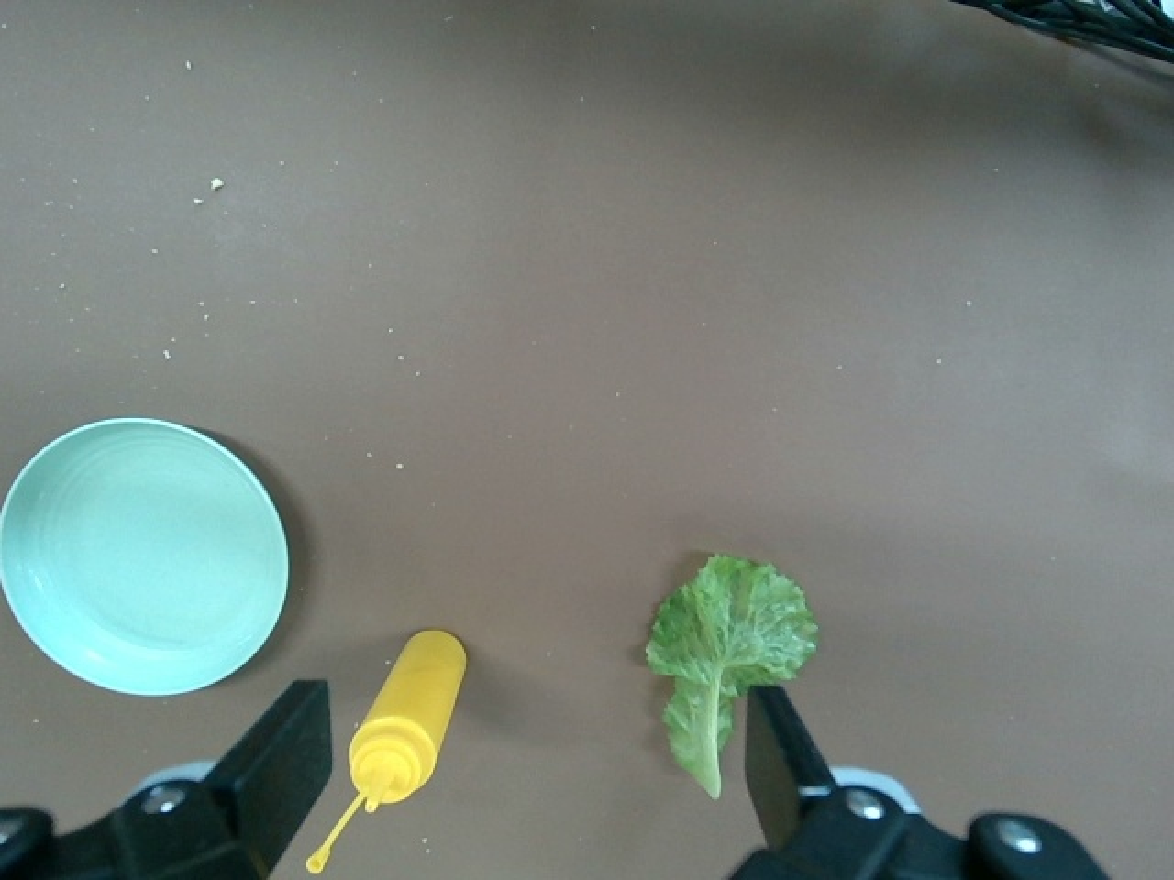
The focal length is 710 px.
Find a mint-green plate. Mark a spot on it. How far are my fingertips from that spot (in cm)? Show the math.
Where the fingertips would meet: pixel (545, 701), depth ≈ 16.4 cm
Mint-green plate: pixel (143, 554), depth ≈ 50.7 cm
Forward = object depth - fingertip depth = 50.7 - 16.4 = 34.3 cm
Right of the fingertips ≈ -31.2 cm
Down from the fingertips ≈ 2.1 cm
Straight-line distance = sqrt(forward^2 + right^2 + down^2) = sqrt(34.3^2 + (-31.2)^2 + 2.1^2) = 46.4 cm
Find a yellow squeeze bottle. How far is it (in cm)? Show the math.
Pixel: (397, 741)
Edges: (353, 742), (432, 772)
Apparent span = sqrt((432 - 353)^2 + (772 - 742)^2) = 85 px
Physical span ≈ 4.7 cm
Depth = focal length * physical span / apparent span = 710 * 4.7 / 85 = 39.3 cm
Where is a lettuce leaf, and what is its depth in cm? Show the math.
Pixel: (736, 631)
Edges: (668, 733), (775, 570)
Apparent span = sqrt((775 - 668)^2 + (733 - 570)^2) = 195 px
Physical span ≈ 14.3 cm
Depth = focal length * physical span / apparent span = 710 * 14.3 / 195 = 52.1 cm
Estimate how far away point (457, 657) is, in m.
0.508
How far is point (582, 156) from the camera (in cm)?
48.7
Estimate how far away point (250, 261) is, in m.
0.488
